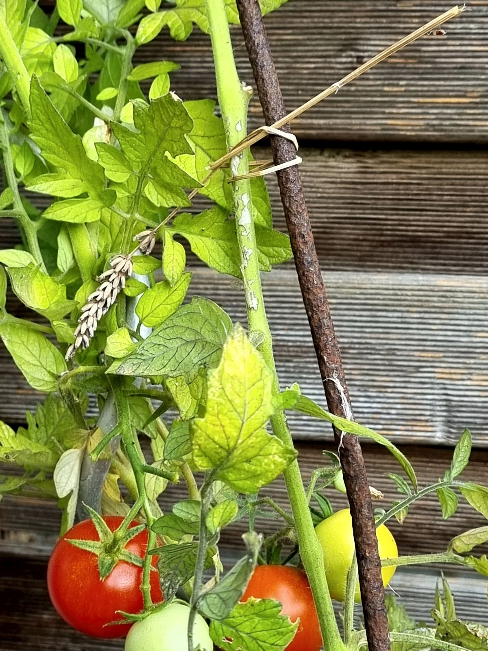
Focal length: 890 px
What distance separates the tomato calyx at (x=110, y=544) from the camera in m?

0.450

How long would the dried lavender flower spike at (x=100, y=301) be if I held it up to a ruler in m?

0.059

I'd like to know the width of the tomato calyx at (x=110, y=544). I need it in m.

0.041

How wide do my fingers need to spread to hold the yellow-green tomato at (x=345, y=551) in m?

0.048

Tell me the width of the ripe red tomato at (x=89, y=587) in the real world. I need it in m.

0.059

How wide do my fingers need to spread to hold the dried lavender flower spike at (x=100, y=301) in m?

0.012

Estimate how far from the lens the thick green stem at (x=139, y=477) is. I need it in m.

0.450

